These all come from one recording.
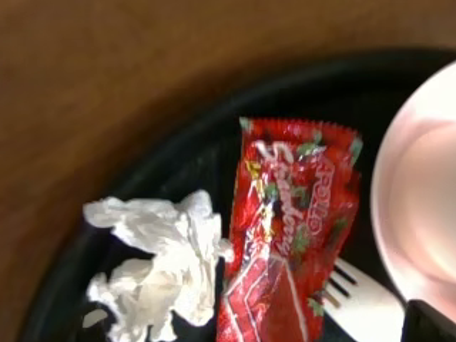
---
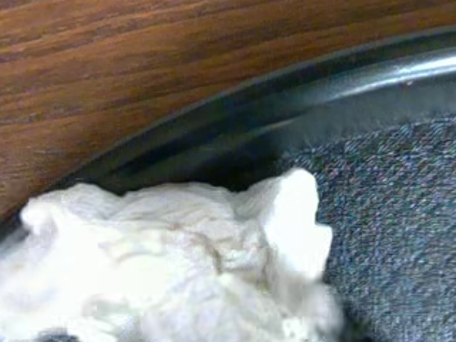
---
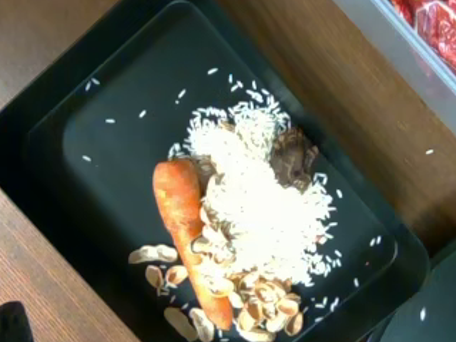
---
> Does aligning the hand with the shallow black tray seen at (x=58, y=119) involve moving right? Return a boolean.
false
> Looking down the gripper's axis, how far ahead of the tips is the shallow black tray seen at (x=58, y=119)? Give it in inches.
9.5 in
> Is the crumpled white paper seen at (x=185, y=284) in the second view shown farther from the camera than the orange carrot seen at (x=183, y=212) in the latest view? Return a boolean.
false
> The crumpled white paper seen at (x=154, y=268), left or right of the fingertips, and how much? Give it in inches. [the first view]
left: 1.8 in
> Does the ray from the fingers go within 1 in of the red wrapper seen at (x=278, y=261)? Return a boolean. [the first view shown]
false
